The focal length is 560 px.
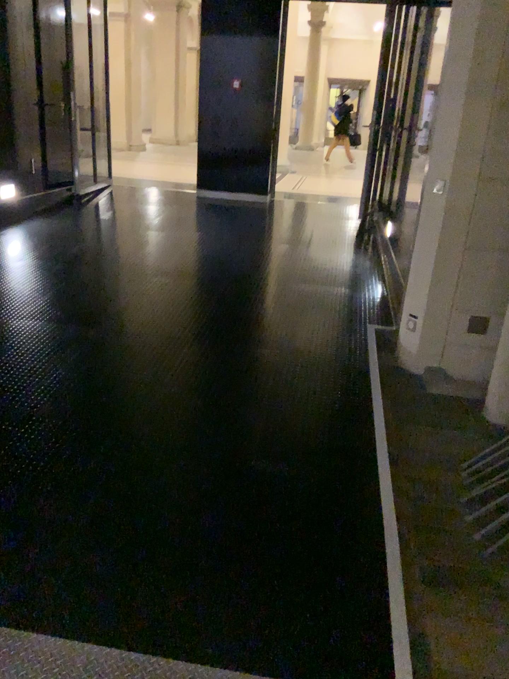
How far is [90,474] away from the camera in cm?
239

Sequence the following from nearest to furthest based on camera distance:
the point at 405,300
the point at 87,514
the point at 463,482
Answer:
the point at 87,514, the point at 463,482, the point at 405,300

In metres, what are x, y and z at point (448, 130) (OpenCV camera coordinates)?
(1.15, -1.19, 3.32)

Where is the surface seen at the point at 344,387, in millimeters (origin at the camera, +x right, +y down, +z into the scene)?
(523, 316, 3234)

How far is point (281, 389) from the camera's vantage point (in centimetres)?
314

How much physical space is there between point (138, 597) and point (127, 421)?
1052 millimetres

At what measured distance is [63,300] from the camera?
420 centimetres

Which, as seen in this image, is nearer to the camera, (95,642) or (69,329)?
(95,642)

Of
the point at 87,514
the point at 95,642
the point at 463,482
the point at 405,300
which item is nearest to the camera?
the point at 95,642

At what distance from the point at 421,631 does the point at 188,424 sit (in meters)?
1.39

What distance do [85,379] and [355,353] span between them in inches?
67.1

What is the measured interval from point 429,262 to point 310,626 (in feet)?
7.77

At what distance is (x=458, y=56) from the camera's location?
3.20 meters

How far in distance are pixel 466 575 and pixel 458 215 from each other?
6.88 ft

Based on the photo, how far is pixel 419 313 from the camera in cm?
360

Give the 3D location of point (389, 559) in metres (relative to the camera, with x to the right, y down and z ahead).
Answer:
(0.49, 0.83, 2.05)

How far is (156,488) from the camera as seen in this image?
7.66ft

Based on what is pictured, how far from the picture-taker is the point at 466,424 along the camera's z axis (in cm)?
313

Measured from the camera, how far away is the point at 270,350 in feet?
11.8

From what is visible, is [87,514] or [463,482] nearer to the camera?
[87,514]

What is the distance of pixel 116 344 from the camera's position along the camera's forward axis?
3.52 meters

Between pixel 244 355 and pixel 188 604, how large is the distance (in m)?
1.85
